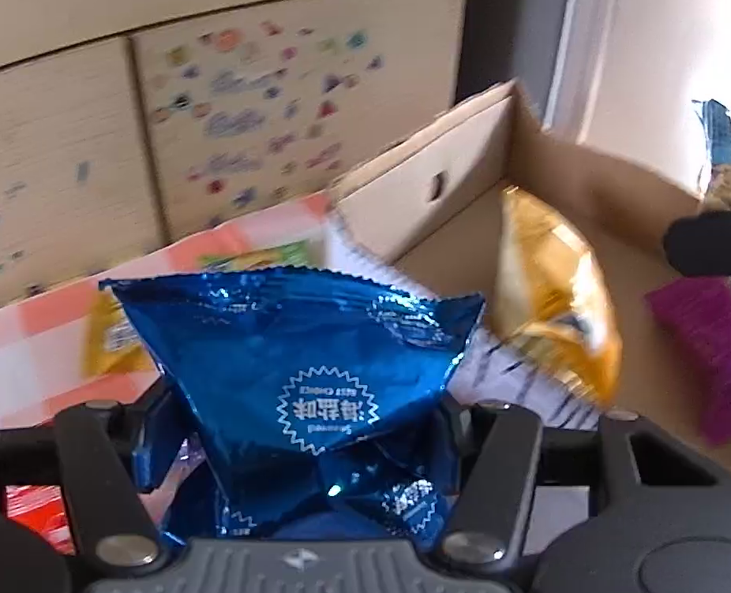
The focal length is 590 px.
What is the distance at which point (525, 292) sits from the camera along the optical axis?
0.280 m

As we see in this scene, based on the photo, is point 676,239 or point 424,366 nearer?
point 424,366

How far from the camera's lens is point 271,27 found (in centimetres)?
34.4

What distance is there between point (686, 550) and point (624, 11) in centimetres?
43.9

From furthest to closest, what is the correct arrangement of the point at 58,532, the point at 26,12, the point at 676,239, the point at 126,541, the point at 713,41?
the point at 713,41, the point at 26,12, the point at 58,532, the point at 676,239, the point at 126,541

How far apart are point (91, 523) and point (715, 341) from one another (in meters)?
0.313

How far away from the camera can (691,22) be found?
0.446m

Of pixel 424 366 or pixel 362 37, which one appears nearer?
pixel 424 366

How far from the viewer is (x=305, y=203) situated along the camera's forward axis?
1.434 ft

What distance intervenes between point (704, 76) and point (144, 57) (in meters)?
0.554

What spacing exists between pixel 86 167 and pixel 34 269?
0.083 meters

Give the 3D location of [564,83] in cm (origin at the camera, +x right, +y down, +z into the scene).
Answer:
(17.6, -17.9, 46.5)

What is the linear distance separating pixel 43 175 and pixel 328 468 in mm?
301

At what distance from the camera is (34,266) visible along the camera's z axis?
35.0 centimetres

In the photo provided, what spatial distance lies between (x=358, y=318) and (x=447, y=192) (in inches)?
10.48

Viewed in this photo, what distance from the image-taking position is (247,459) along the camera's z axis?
10.2cm

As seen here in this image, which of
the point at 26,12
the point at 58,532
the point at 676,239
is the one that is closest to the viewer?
the point at 676,239

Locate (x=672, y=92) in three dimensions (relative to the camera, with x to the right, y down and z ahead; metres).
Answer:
(0.311, -0.191, 0.501)

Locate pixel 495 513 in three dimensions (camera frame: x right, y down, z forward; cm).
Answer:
(1.7, 2.7, 6.9)

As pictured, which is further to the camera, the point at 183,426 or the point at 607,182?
the point at 607,182

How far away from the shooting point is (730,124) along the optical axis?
16.5 cm

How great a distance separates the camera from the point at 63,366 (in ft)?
1.018

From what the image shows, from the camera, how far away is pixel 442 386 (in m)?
0.120
